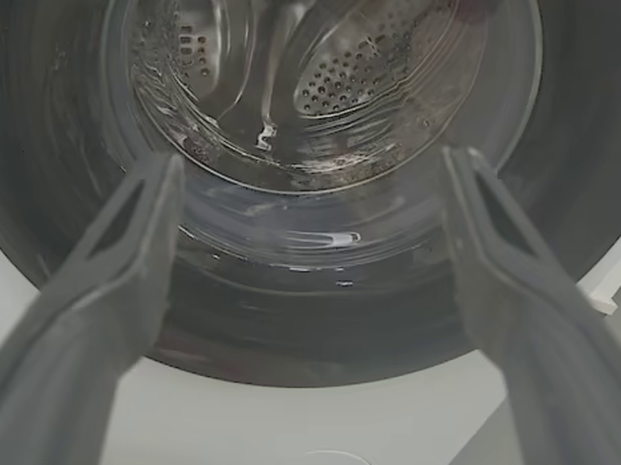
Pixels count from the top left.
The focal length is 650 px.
larger camera distance the point at (255,102) or the point at (427,411): The point at (427,411)
Distance (the point at (311,88), the door at pixel (314,16)): 58 mm
the door at pixel (314,16) distance from lens: 465 mm
camera range to the point at (225,52): 477 mm
closest between the point at (617,15) and the point at (271,71): The point at (617,15)
